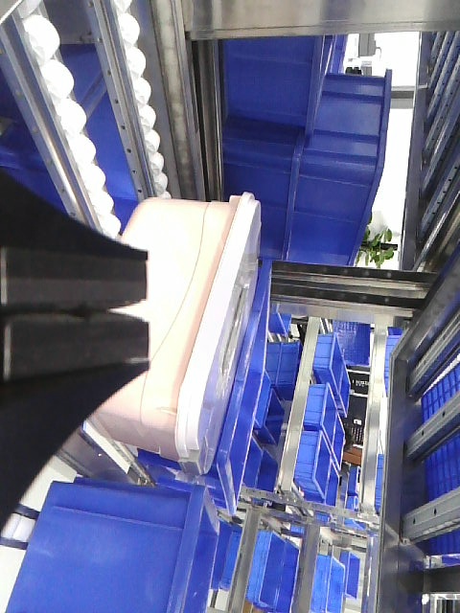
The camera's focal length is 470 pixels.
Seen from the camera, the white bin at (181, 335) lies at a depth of 46.1 centimetres.
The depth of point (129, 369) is 10.3 centimetres.
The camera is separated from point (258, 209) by 55.9 centimetres.
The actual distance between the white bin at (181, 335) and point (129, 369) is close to 36.0 centimetres.
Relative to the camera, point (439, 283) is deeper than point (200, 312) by 37.8 centimetres.
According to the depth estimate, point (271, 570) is 264.7 centimetres from the camera.
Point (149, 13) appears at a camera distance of 53.8 centimetres.
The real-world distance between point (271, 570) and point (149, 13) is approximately 277.4 centimetres.
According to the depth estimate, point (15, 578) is 46.0 centimetres from the camera.
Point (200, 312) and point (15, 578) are 31.1 centimetres apart.
